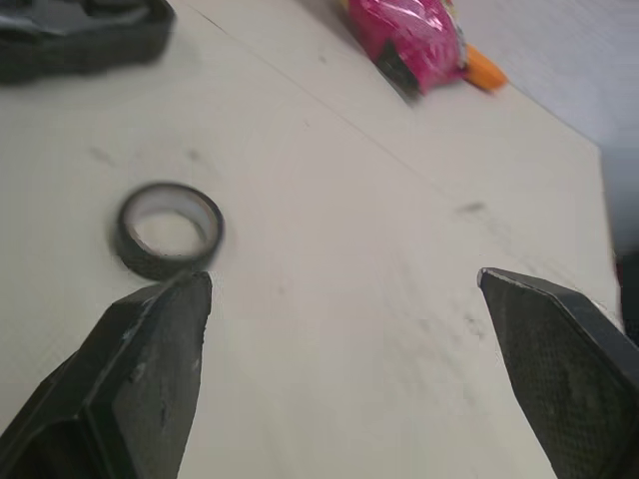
**is the spot at (410, 37) closer than 200 mm to the camera
A. Yes
B. No**
B

**Compare the depth of the spot at (103, 61) and the spot at (217, 33); which is closer to the camera?
A. the spot at (103, 61)
B. the spot at (217, 33)**
A

**Give the 3D distance separating the spot at (217, 33) and the spot at (511, 225).
A. 294 mm
B. 968 mm
C. 533 mm
D. 162 mm**
A

**closer one? the spot at (197, 19) / the spot at (551, 409)
A. the spot at (197, 19)
B. the spot at (551, 409)**
B

**What's farther from the viewpoint: the spot at (149, 138) or the spot at (511, 225)?
A. the spot at (149, 138)
B. the spot at (511, 225)**
B

**If you stretched a string from the spot at (551, 409) straight to the spot at (149, 138), how long would it be?
A. 54 mm
B. 222 mm
C. 447 mm
D. 110 mm**
B

